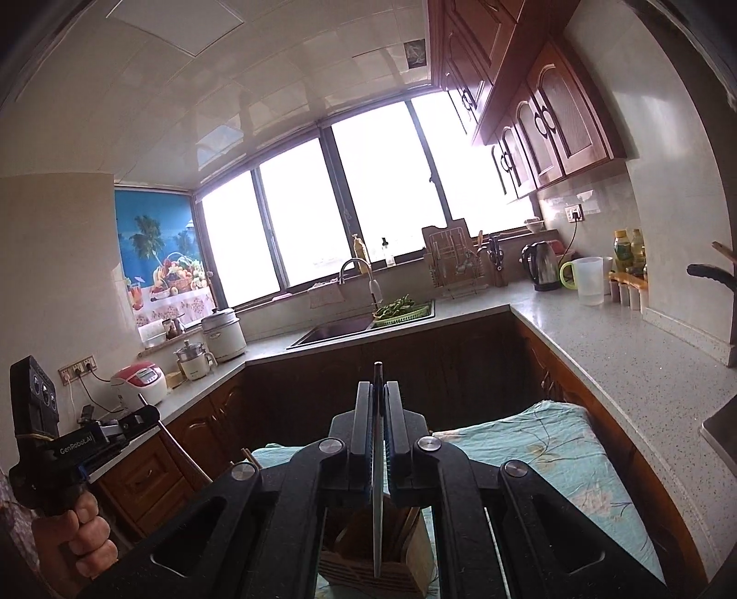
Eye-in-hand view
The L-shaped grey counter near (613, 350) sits 46.1 centimeters from the camera.
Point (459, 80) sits 106.6 centimeters from the camera.
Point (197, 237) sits 190.2 centimeters from the camera.
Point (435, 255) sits 143.6 centimeters from the camera.
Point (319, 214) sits 178.0 centimeters from the camera.
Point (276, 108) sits 129.2 centimeters from the camera.
